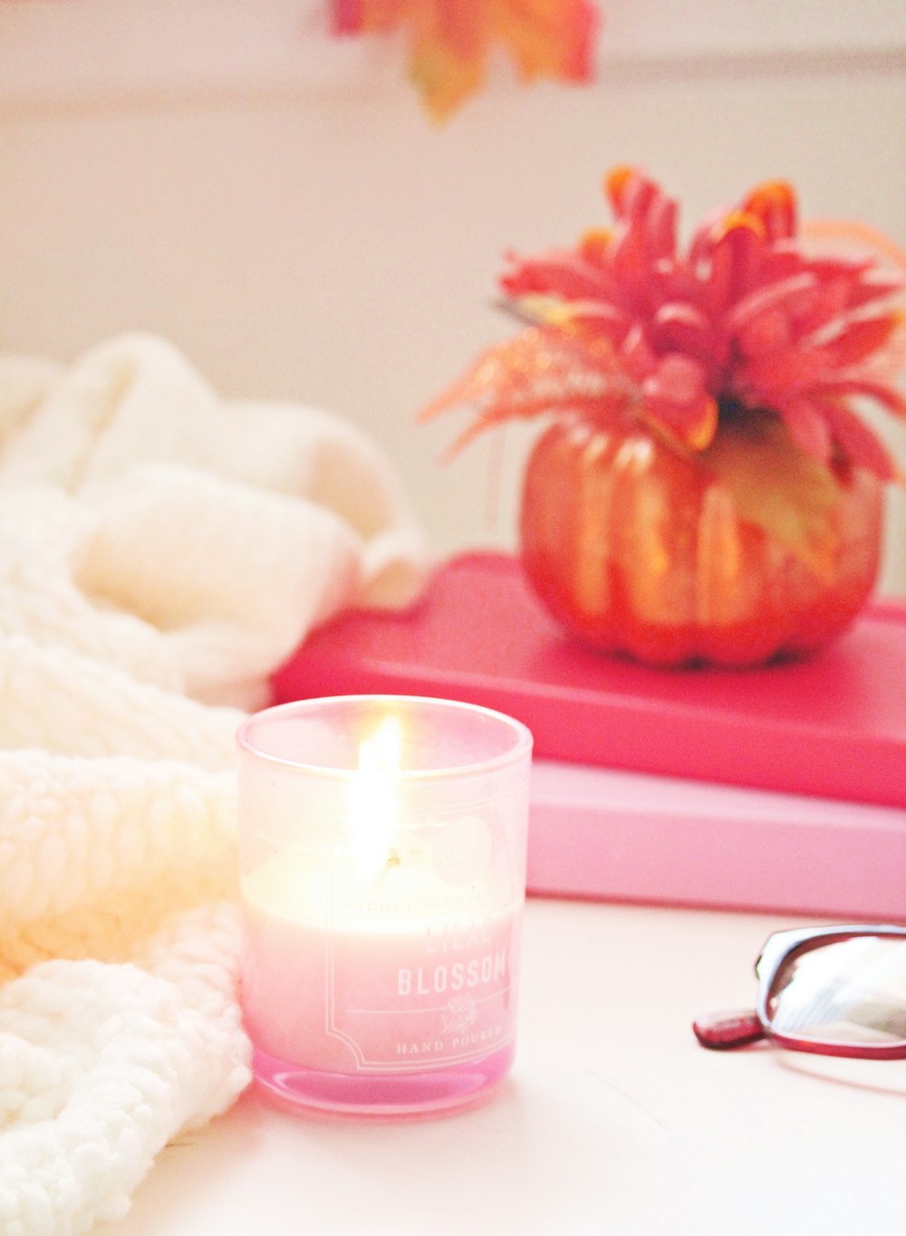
Input: how long is the thing, the orange glass pumpkin at <696, 542>
A. 12.7cm
B. 8.1cm
Output: A.
Input: Say the depth of the orange glass pumpkin at <696, 542>.
A. 71.8cm
B. 37.0cm
Output: A.
Input: Judging true size rather than image size, which is larger, the pink glass candle jar at <383, 900> or the lit candle flame at <376, 798>?
A. the pink glass candle jar
B. the lit candle flame
Output: A.
Input: I'm about to grab the pink glass candle jar at <383, 900>. How wide is it?
A. 3.8cm
B. 2.1cm
C. 1.2cm
D. 6.6cm
Output: D.
Input: Okay, and how long is the candle glass rim at <394, 774>?
A. 4.5cm
B. 7.2cm
Output: B.
Input: What distance separates the lit candle flame at <376, 798> from the camera?
A. 15.3cm
B. 27.1cm
C. 48.0cm
D. 8.6cm
Output: C.
Input: Let's figure out how wide the candle label at <425, 988> is.
A. 4.6cm
B. 2.8cm
Output: A.
